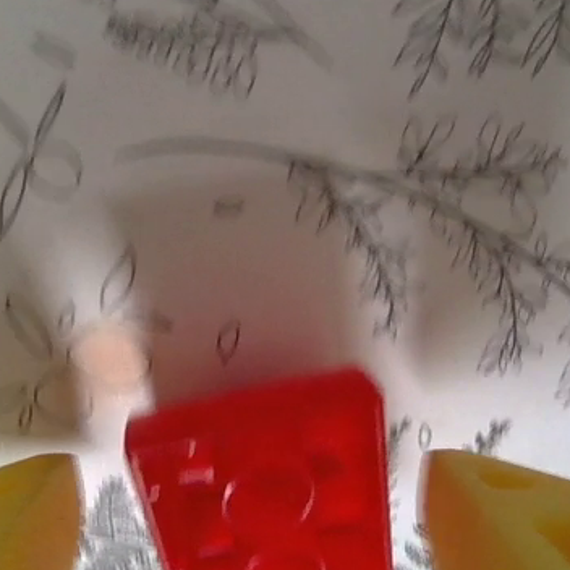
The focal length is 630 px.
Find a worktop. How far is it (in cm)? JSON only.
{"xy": [203, 102], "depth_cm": 8.1}
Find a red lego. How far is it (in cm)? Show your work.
Location: (264, 484)
Edges: (145, 513), (388, 500)
Span in the image = √((388 - 145)² + (513 - 500)²) = 243 px
Real span ≈ 3.3 cm
Distance = focal length × real span / span in the image = 630 × 3.3 / 243 = 8.6 cm
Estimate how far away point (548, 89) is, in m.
0.088
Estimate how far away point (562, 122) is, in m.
0.091
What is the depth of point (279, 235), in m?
0.091
